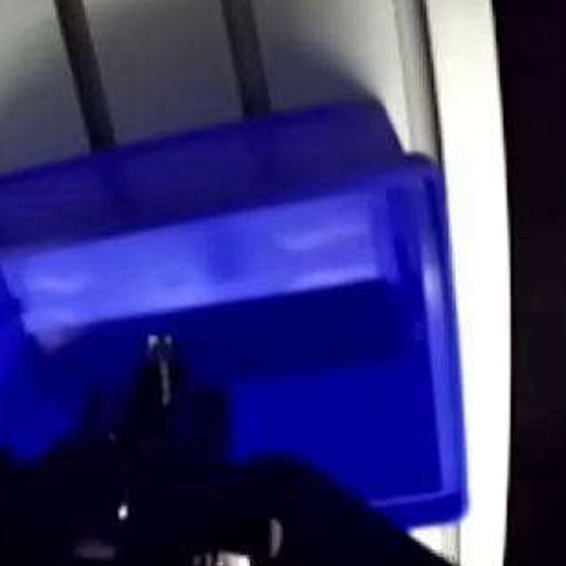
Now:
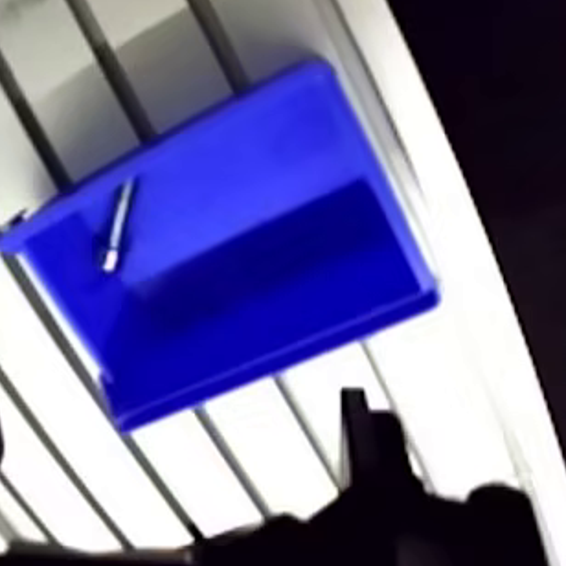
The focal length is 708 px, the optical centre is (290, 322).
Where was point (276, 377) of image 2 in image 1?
hidden
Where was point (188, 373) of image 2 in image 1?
hidden
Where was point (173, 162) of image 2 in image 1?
hidden
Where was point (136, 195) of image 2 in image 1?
hidden
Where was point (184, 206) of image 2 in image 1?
[130, 253]
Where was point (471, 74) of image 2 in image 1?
hidden
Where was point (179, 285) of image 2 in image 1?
[98, 349]
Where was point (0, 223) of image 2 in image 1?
out of view
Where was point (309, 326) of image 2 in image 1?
hidden
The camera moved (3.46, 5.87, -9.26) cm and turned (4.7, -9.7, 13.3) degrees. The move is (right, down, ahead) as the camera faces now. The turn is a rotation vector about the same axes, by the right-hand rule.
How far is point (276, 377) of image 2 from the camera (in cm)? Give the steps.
Match in image 1: hidden, so can't triangulate
Depth ≈ 37.6 cm
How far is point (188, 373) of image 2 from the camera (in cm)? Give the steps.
Match in image 1: hidden, so can't triangulate
Depth ≈ 30.4 cm
